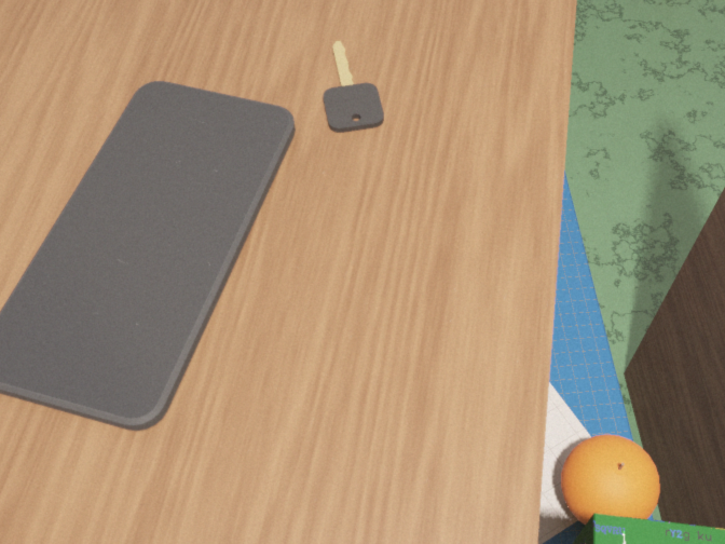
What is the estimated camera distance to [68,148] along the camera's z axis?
1.182 ft

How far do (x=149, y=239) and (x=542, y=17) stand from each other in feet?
0.697

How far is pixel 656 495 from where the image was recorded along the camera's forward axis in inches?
25.37

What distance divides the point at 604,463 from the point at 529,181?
1.218 ft

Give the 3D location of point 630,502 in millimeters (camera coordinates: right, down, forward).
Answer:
(205, 176, 631)

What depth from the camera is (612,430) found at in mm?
730

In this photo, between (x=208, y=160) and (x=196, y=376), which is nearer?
(x=196, y=376)

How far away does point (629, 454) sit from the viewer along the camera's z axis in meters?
0.646

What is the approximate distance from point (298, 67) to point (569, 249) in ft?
1.684

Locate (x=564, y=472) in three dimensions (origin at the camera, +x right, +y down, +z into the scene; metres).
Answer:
(0.163, 0.161, 0.666)

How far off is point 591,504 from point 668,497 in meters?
0.790

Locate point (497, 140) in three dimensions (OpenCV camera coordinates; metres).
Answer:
(0.058, -0.056, 0.356)

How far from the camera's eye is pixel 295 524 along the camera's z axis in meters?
0.272

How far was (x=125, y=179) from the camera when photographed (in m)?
0.340

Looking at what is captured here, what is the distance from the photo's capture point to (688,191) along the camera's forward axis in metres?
1.739

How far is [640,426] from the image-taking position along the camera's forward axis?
4.756 ft

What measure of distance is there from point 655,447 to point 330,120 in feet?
3.914

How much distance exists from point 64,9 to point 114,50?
0.134 feet

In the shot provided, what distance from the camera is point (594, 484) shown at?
0.638 m
